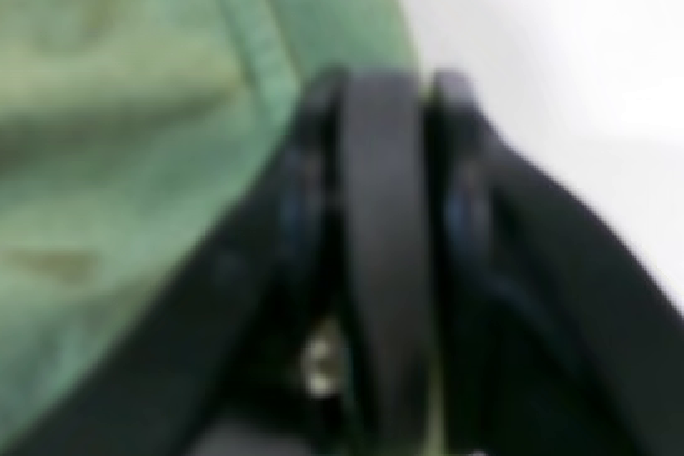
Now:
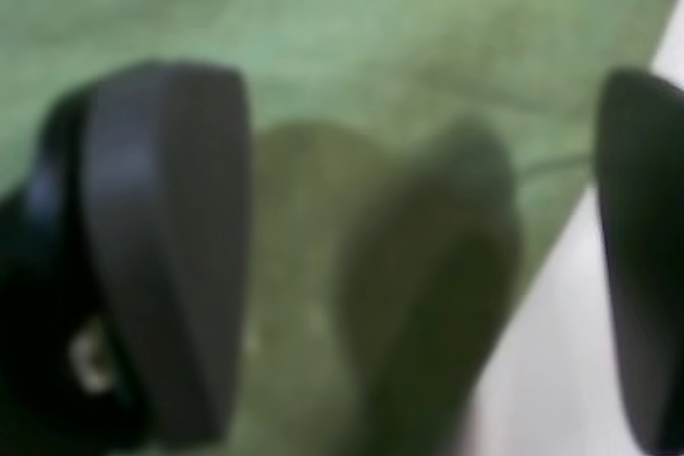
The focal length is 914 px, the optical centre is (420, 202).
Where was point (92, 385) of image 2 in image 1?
on the gripper
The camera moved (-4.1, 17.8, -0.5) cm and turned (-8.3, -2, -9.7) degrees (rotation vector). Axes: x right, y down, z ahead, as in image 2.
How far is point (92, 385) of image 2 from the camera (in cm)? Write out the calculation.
Match in image 1: it moves with the camera, so can't triangulate
Depth ≈ 8.9 cm
